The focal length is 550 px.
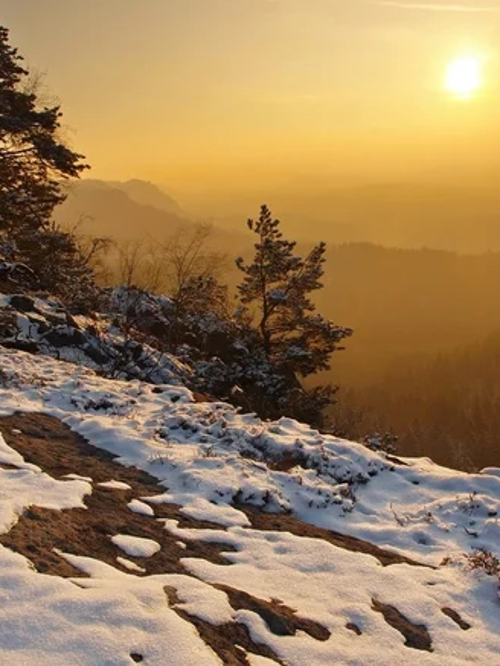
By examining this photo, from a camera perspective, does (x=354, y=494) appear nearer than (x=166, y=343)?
Yes

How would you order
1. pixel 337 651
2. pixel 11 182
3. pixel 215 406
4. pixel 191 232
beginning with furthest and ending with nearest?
pixel 191 232 > pixel 11 182 > pixel 215 406 > pixel 337 651

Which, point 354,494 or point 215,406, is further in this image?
point 215,406

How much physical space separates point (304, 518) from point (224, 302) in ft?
52.8

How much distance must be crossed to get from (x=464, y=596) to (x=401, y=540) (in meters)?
1.23

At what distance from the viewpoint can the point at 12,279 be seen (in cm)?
1794

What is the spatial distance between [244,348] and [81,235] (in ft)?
26.1

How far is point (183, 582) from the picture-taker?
14.9 feet

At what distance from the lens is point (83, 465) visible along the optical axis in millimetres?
6985

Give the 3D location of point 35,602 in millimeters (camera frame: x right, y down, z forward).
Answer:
(-1416, 1790, 3625)

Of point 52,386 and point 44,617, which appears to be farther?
point 52,386

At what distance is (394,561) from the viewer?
6127 mm

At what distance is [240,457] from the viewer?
8056mm

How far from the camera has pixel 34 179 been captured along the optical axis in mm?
16699

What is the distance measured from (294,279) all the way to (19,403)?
15.7 m

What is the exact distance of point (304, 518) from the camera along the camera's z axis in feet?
23.0

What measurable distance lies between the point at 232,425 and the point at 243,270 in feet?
47.6

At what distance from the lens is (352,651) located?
424 centimetres

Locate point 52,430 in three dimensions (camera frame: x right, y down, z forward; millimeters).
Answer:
(-2843, 1420, 8033)

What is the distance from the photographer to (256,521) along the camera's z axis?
21.3 ft

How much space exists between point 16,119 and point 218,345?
387 inches

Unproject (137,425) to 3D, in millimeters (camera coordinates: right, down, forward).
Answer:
(-1761, 1479, 8709)

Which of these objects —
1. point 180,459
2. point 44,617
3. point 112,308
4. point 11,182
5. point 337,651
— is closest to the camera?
point 44,617
